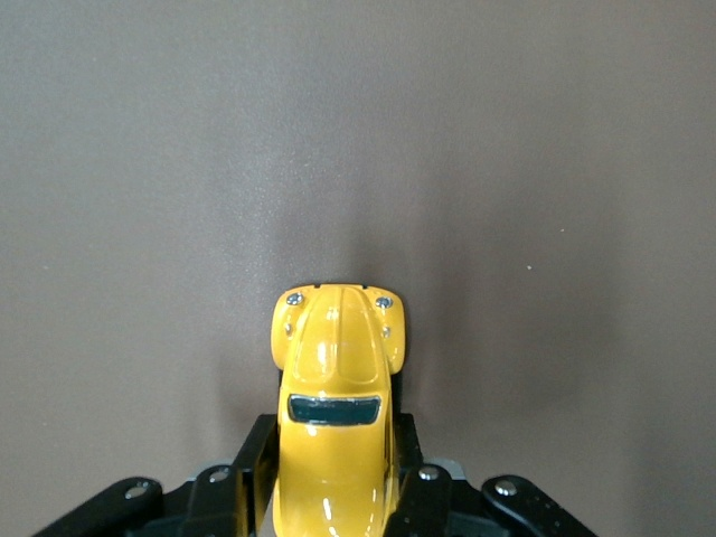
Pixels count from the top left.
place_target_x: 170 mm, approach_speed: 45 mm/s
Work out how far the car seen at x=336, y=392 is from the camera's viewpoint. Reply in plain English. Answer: The photo places the car seen at x=336, y=392 at a depth of 13.7 centimetres.
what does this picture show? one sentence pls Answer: A black gripper holding a small yellow toy car against a plain grey surface.
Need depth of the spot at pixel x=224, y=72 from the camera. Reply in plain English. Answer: The spot at pixel x=224, y=72 sits 16.0 centimetres from the camera.
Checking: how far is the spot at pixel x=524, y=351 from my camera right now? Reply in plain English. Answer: In this image, the depth of the spot at pixel x=524, y=351 is roughly 16.6 centimetres.
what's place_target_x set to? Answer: place_target_x is set to 170 mm.
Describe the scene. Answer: A yellow toy car with a dark windshield is held between two black gripper fingers at the bottom of the frame. The background is a plain grey surface with soft shadows and a few tiny white specks. Nothing else is in view.
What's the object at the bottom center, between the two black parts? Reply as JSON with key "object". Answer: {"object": "yellow toy car"}
